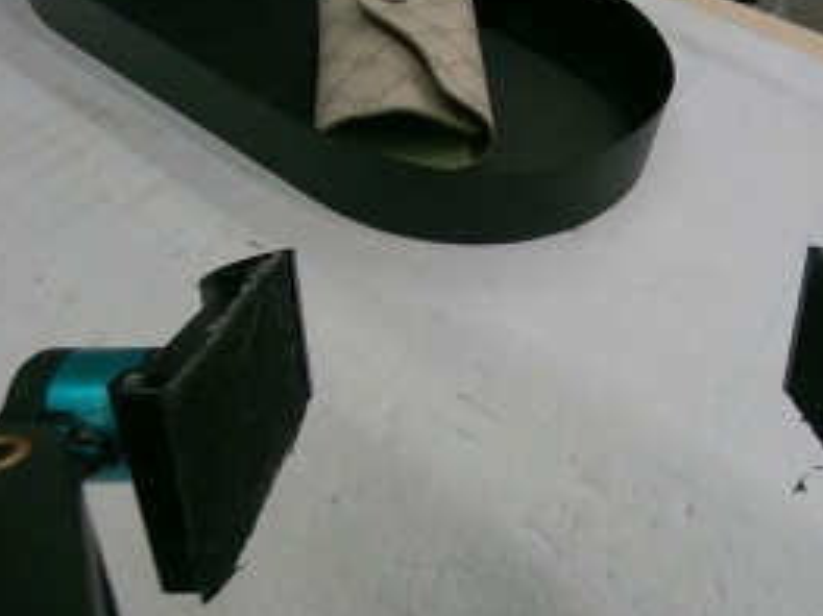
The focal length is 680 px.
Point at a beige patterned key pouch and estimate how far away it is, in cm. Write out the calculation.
Pixel: (405, 95)
Edge pixels: (320, 64), (480, 64)
Size in the image = 480 - 320 = 160 px
Real size ~ 5.7 cm
Depth = focal length * real size / size in the image = 680 * 5.7 / 160 = 24.2 cm
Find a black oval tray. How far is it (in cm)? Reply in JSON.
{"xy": [198, 23], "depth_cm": 28.7}
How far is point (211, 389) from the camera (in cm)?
7.8
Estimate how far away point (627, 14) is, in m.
0.275
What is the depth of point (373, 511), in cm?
16.1
